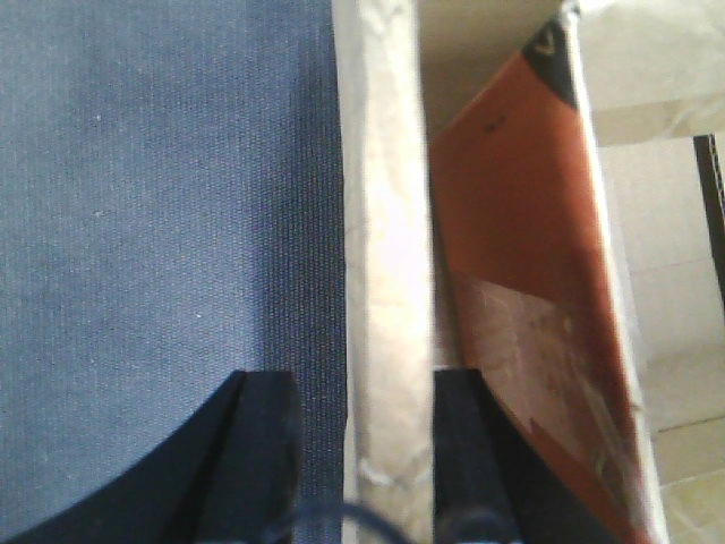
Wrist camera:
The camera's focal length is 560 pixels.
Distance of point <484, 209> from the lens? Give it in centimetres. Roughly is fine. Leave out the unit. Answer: 17
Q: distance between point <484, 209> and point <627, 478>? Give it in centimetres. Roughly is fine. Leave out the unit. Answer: 8
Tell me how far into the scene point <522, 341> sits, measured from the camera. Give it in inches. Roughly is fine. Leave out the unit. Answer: 6
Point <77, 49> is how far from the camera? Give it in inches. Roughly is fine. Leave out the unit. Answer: 11
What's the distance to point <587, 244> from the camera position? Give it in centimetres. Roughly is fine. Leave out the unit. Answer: 12
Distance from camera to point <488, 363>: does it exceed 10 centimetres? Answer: Yes
